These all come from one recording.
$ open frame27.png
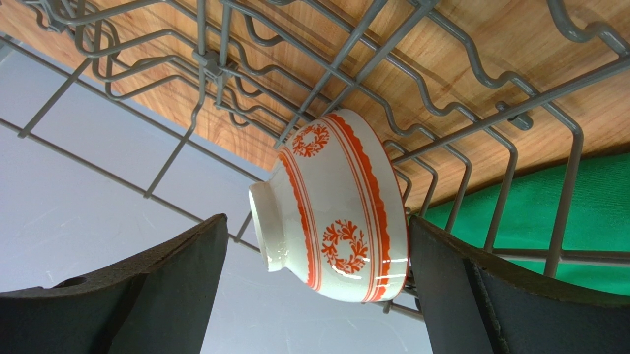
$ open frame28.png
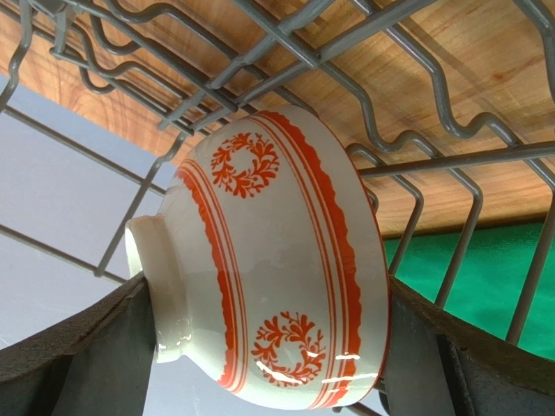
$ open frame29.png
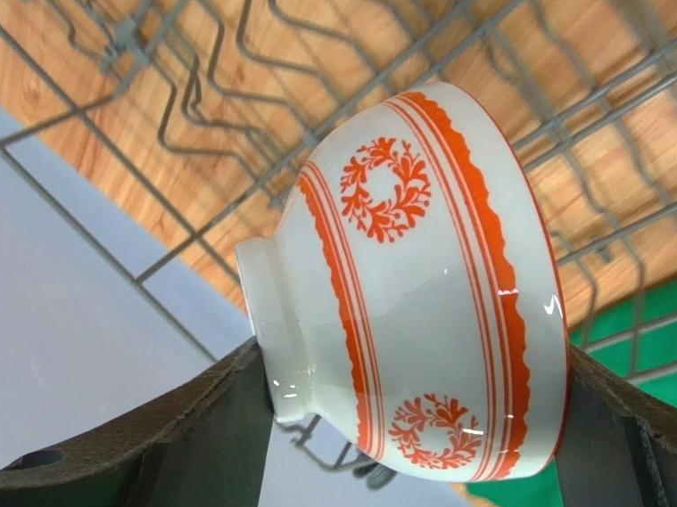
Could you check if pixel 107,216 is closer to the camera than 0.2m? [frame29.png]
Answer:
no
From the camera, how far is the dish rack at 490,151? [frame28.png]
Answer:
about 0.132m
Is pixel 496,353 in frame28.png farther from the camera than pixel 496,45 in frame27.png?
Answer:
no
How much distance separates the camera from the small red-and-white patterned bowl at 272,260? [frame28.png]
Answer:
about 0.110m
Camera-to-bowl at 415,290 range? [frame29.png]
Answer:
about 0.119m
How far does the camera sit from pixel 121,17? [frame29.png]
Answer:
about 0.378m
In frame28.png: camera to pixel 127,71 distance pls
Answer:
about 0.196m
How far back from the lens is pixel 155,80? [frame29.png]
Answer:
about 0.393m
